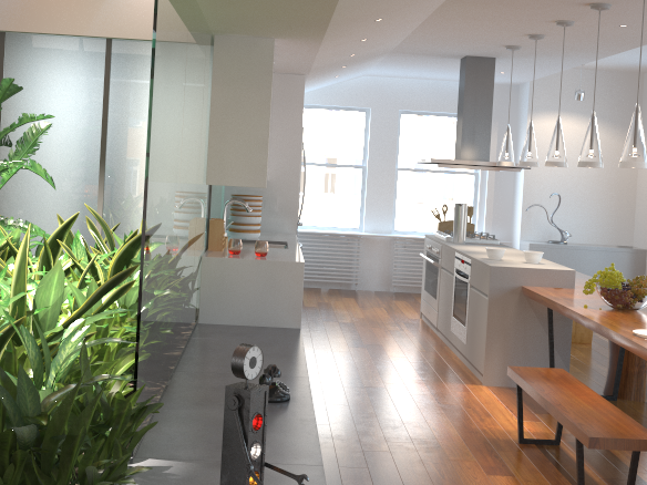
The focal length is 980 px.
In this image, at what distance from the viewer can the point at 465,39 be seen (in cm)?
777

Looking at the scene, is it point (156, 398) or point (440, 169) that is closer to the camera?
point (156, 398)

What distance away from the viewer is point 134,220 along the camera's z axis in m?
7.07

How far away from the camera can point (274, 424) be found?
13.5 feet

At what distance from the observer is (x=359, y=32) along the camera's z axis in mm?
6494

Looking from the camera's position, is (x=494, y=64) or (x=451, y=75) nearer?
(x=494, y=64)

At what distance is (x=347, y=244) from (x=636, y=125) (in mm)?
6591

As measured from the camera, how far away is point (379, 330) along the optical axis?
8.89 metres

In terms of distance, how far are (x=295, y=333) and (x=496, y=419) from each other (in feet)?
4.44

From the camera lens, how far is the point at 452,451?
5224mm

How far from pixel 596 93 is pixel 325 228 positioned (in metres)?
3.49

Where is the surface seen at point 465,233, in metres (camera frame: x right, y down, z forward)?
(1.25, -0.09, 8.67)

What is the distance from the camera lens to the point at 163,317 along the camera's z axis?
14.2ft

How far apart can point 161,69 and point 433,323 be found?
223 inches

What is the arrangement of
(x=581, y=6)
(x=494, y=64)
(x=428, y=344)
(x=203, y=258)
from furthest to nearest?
(x=494, y=64), (x=428, y=344), (x=203, y=258), (x=581, y=6)

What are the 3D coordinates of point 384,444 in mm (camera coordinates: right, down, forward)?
(325, 1066, 5271)

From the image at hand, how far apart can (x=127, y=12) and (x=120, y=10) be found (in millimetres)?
57

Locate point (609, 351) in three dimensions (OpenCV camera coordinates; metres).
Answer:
(1.97, 0.75, 6.83)

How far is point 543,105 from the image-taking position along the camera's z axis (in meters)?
11.1

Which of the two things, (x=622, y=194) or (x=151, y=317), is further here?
(x=622, y=194)

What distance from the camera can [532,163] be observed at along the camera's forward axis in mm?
7335

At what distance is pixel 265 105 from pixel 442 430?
7.70 ft

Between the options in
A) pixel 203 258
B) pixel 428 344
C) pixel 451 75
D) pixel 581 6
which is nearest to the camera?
pixel 581 6
